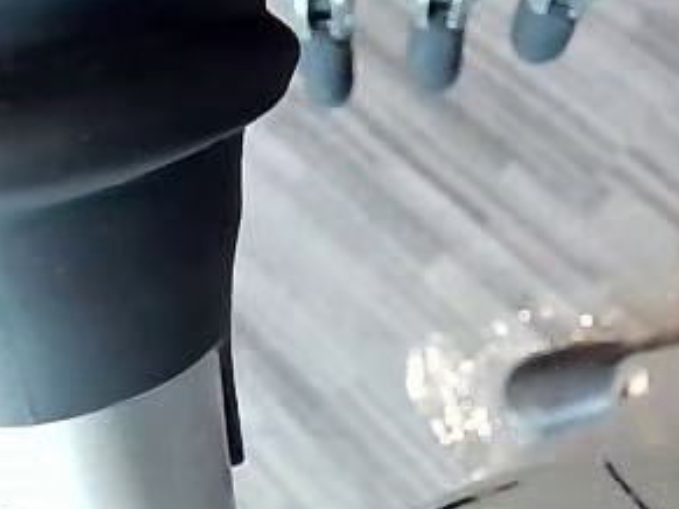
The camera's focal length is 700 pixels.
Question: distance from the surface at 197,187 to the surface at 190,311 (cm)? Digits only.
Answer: 1.5

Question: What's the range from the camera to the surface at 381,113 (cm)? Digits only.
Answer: 64.5

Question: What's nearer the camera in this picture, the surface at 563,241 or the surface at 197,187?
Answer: surface at 197,187

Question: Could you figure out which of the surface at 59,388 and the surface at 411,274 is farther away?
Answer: surface at 411,274

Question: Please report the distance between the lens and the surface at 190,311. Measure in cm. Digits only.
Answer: 7.7

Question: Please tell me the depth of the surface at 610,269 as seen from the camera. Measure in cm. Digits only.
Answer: 58.6

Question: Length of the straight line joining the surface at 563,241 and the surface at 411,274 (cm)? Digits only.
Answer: 13.4

